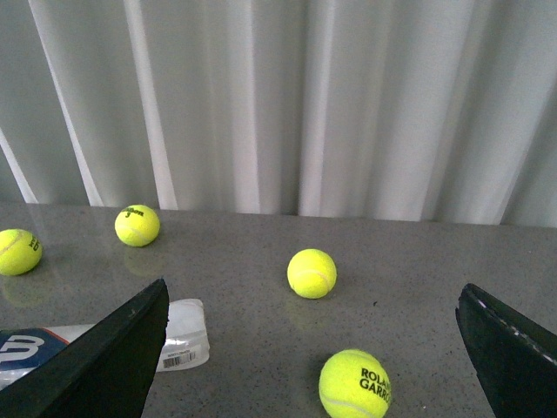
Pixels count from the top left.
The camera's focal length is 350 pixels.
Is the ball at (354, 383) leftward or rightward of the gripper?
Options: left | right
right
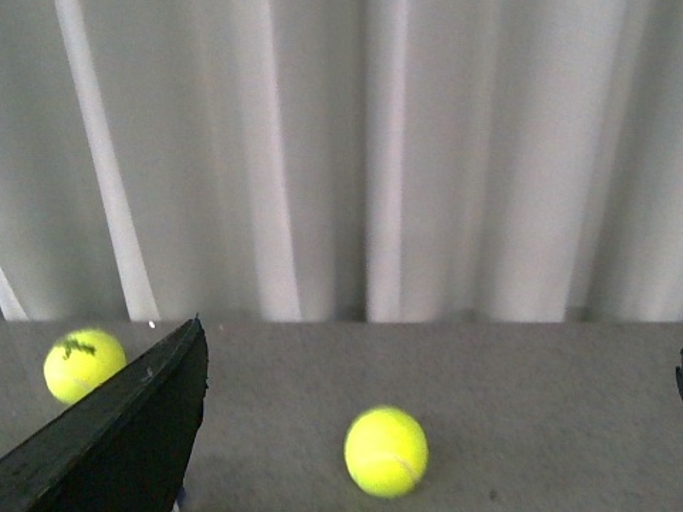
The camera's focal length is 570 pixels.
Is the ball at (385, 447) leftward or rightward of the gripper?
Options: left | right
left
